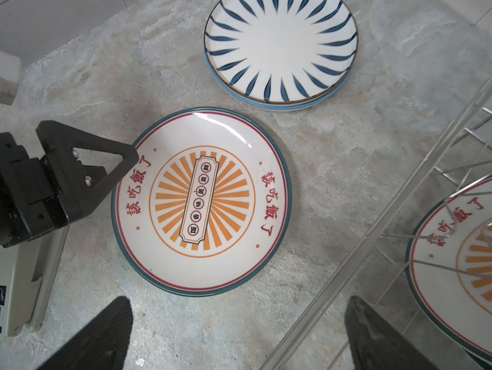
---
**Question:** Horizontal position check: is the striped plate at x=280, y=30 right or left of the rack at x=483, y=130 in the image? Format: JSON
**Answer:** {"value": "left"}

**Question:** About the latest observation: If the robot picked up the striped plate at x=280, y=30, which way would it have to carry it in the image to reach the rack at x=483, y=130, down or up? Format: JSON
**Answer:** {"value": "down"}

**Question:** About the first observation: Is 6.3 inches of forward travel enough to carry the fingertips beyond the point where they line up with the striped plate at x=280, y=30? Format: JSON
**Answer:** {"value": false}

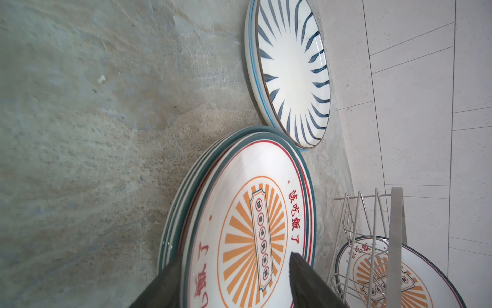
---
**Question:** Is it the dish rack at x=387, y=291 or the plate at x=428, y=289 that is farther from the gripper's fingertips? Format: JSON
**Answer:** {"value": "plate"}

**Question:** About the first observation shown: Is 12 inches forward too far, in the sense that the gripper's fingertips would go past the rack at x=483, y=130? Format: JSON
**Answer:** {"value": true}

